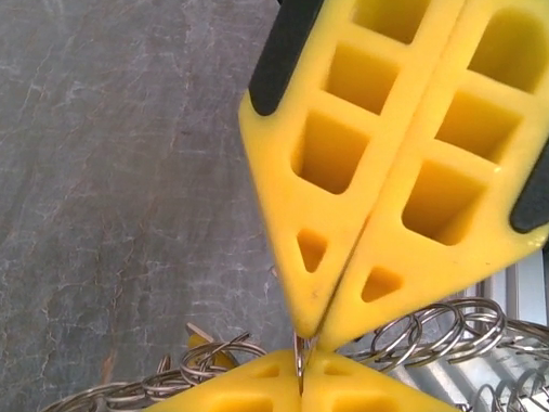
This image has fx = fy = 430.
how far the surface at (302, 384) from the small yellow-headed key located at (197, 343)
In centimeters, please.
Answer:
18.1 centimeters
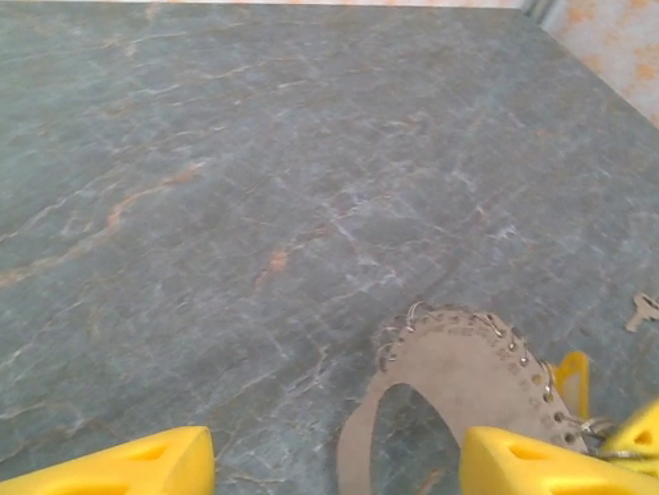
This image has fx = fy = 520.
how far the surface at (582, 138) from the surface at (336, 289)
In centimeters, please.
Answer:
39.4 centimeters
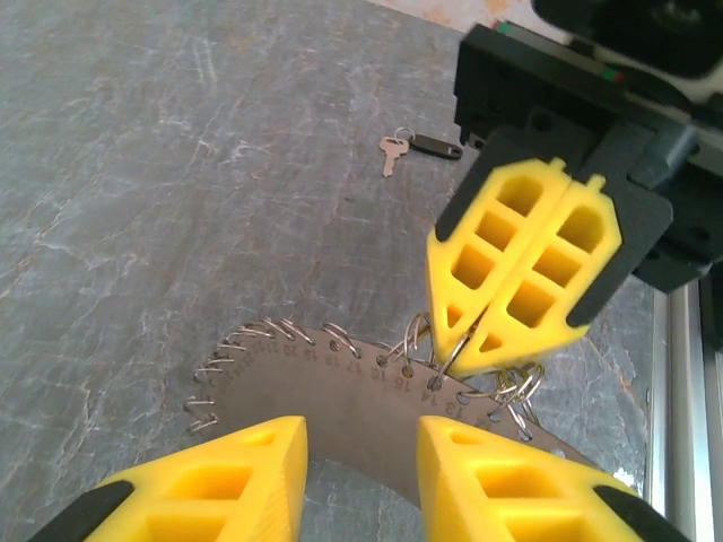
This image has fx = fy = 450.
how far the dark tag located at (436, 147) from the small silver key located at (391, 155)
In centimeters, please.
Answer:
4.3 centimeters
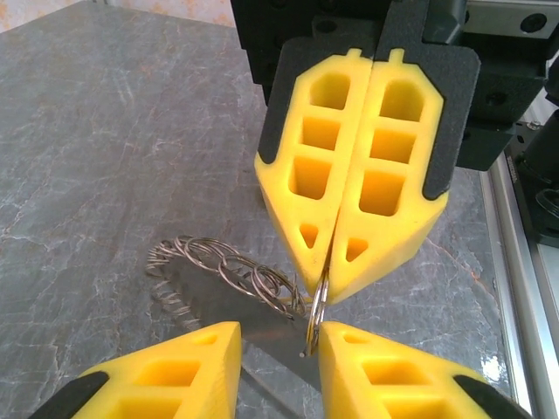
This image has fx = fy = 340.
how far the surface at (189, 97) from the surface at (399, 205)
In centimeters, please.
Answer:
40.2 centimeters
